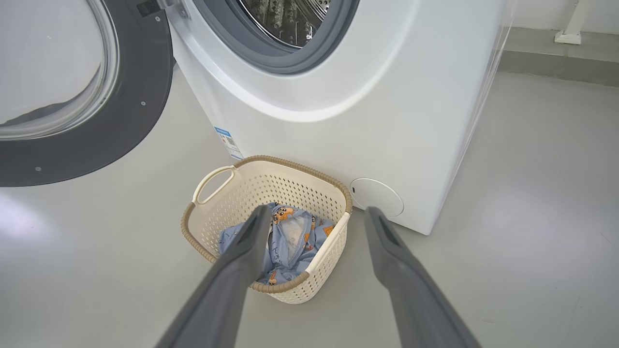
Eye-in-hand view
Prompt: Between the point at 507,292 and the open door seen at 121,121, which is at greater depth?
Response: open door seen at 121,121

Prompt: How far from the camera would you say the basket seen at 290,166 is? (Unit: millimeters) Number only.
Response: 490

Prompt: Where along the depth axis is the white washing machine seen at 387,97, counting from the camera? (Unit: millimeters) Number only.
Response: 289

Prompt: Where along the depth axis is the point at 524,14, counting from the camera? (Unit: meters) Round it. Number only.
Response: 0.76

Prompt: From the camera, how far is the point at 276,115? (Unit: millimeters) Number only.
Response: 456

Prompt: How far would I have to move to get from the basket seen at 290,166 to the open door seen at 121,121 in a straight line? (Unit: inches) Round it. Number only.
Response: 13

